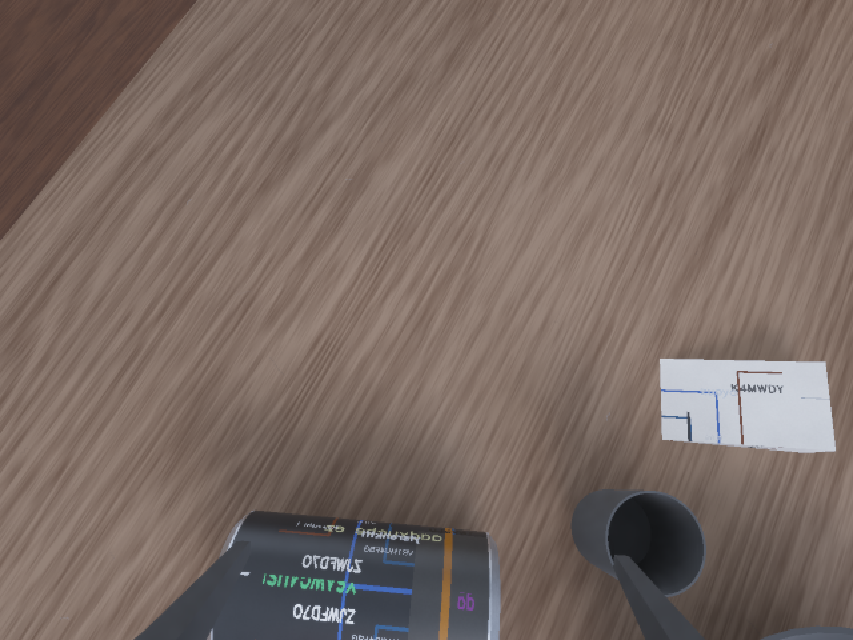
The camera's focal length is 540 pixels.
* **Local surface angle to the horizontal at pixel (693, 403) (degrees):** 17 deg
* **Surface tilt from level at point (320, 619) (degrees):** 6 deg
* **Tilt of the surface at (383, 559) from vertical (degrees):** 52 deg
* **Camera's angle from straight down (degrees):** 16 deg
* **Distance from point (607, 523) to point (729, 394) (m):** 0.12 m
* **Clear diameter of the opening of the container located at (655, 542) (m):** 0.04 m
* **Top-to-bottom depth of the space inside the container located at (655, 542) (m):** 0.06 m
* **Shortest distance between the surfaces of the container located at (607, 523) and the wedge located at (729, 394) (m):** 0.04 m
